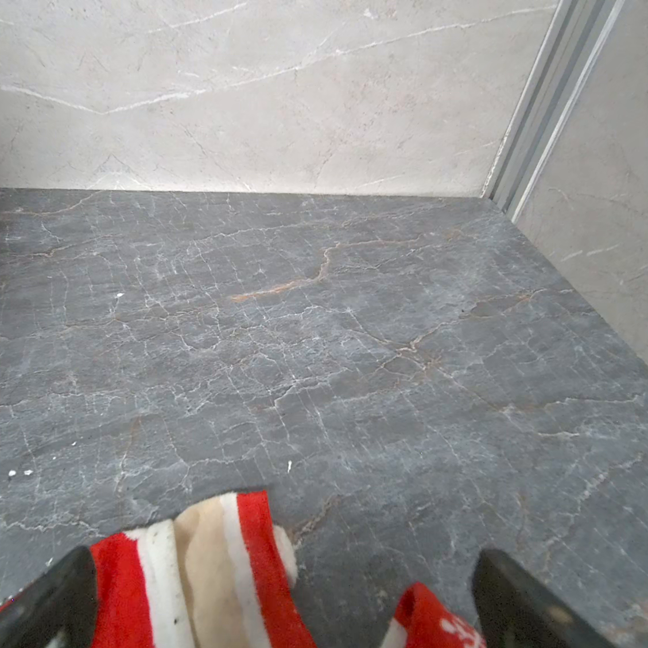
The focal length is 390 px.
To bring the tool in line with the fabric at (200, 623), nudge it left.
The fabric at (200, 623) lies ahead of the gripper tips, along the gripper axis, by 1 inch.
